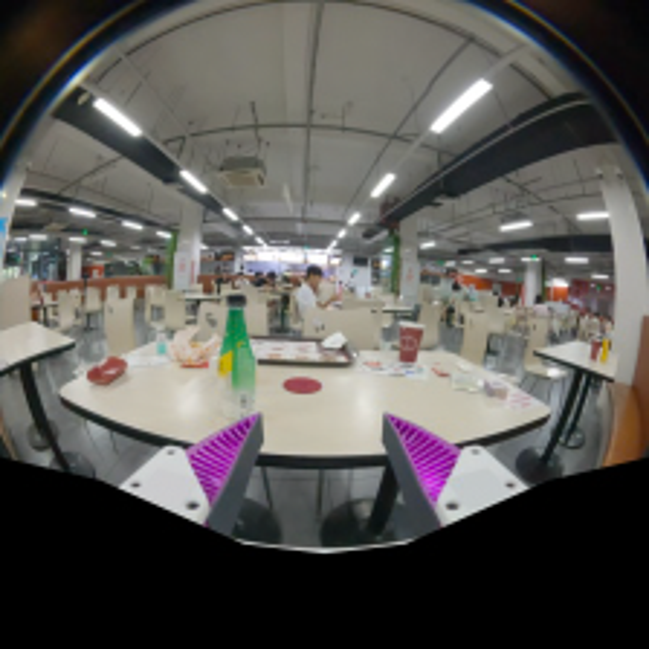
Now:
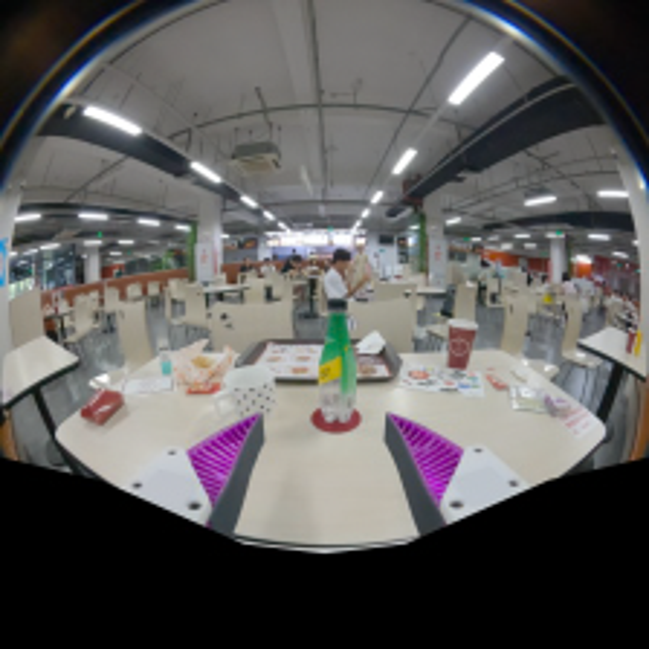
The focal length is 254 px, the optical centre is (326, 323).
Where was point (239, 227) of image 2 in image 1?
[217, 239]
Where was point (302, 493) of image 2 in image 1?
[276, 425]
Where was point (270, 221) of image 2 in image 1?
[249, 236]
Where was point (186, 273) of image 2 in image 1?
[165, 280]
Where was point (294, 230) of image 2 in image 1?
[270, 246]
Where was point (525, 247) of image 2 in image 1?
[500, 272]
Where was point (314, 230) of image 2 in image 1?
[290, 247]
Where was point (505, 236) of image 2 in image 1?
[479, 260]
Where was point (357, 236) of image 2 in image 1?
[332, 256]
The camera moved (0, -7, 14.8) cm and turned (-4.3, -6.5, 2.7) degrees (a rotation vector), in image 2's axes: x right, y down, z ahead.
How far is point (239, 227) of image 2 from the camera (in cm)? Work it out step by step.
Match in image 1: (217, 239)
Lens distortion: too large to triangulate
Depth ≈ 727.9 cm
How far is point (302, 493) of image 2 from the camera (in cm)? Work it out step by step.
Match in image 1: (276, 425)
Lens distortion: too large to triangulate
Depth ≈ 26.3 cm
